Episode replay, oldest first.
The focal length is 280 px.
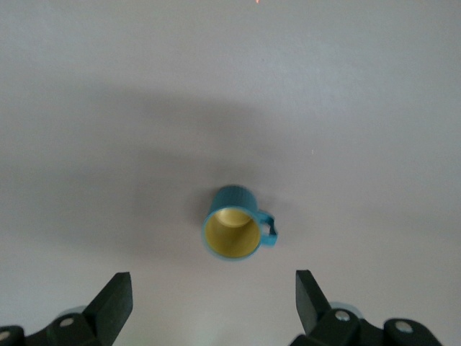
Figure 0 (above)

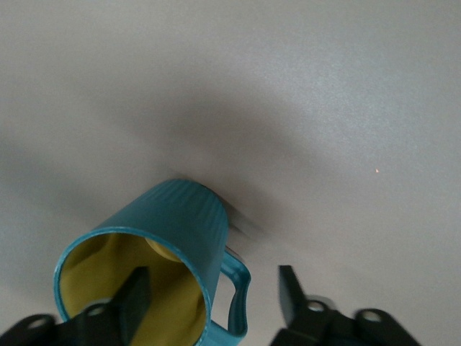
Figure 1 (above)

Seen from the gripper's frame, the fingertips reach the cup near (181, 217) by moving 1.8cm to the left, 3.7cm up and 0.5cm back.
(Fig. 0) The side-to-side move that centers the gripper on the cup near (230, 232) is 1.1cm to the right.
